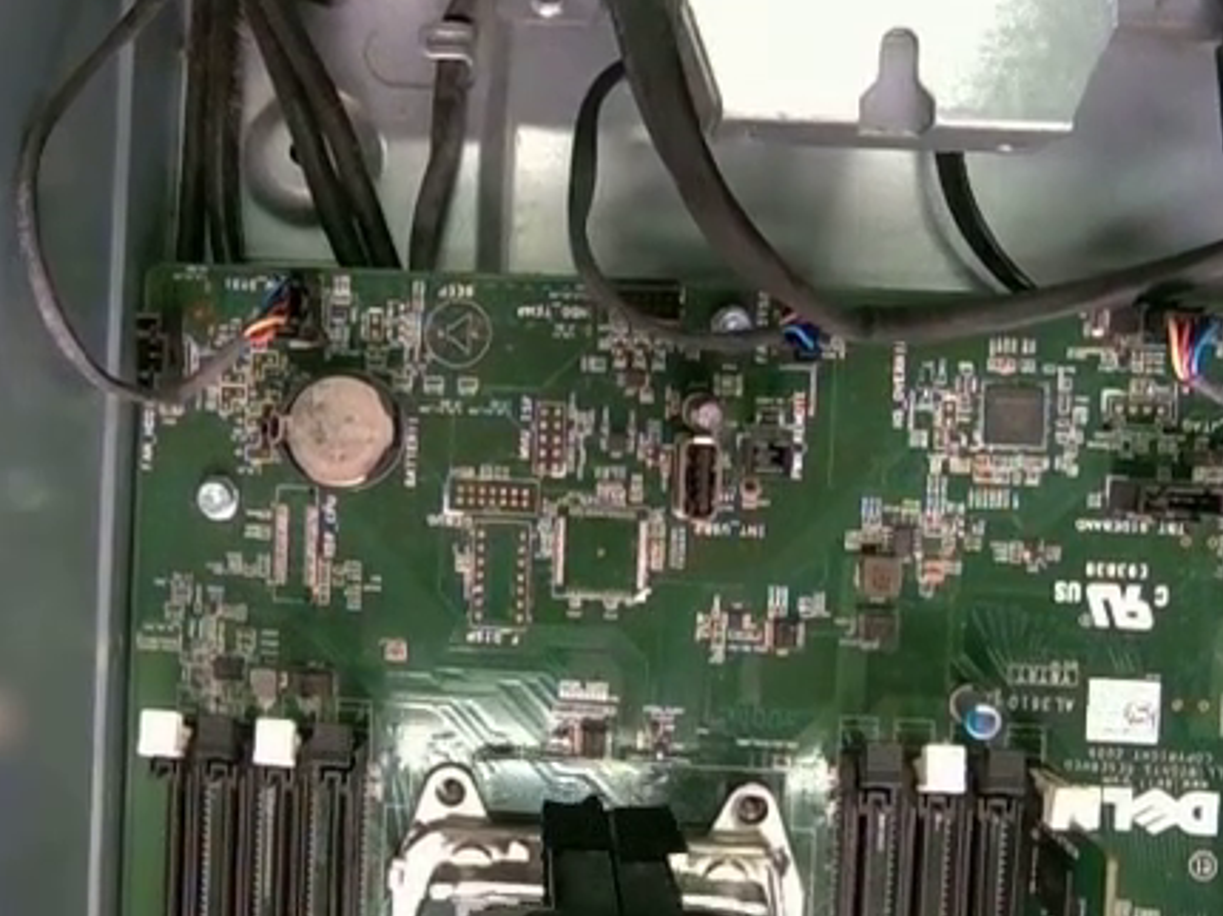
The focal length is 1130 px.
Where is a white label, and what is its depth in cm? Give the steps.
Pixel: (1119, 704)
Endpoints: (1088, 709), (1159, 713)
Size in pixels = √((1159 - 1088)² + (713 - 709)²) = 71 px
Actual size ≈ 1.3 cm
Distance = focal length × actual size / size in pixels = 1130 × 1.3 / 71 = 20.7 cm
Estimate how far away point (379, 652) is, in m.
0.211
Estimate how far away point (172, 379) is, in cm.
20.6
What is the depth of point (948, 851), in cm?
20.2
